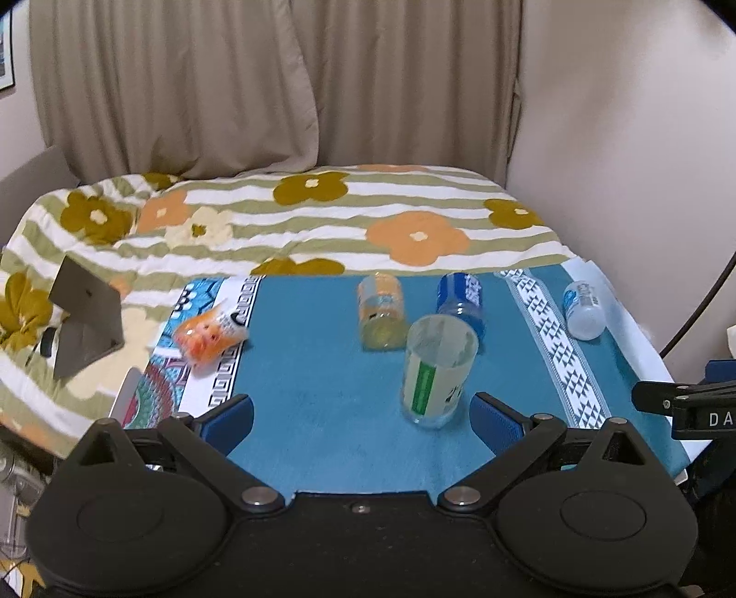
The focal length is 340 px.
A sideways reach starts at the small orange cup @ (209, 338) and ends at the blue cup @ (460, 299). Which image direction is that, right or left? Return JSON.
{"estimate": "right"}
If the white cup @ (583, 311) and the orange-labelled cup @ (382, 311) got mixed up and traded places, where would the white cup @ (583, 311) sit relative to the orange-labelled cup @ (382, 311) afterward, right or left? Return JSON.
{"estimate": "left"}
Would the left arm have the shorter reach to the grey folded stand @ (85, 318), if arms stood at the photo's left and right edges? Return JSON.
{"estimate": "yes"}
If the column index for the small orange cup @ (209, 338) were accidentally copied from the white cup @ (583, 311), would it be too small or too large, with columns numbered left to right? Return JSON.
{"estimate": "too large"}
